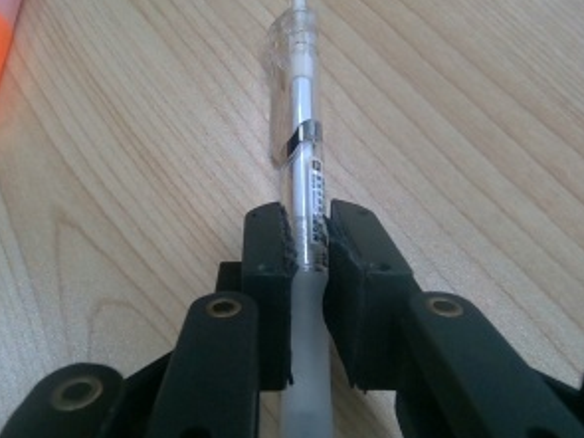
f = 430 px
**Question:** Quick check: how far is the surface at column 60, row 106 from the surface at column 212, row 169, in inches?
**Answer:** 2.2 inches

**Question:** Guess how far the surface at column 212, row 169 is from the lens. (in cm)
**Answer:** 12.5 centimeters

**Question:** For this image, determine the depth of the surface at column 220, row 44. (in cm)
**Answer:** 14.2 centimeters

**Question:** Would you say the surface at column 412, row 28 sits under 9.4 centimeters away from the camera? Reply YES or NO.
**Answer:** NO

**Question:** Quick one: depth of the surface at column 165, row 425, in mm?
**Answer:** 47 millimeters

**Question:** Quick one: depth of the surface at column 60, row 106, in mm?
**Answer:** 134 millimeters

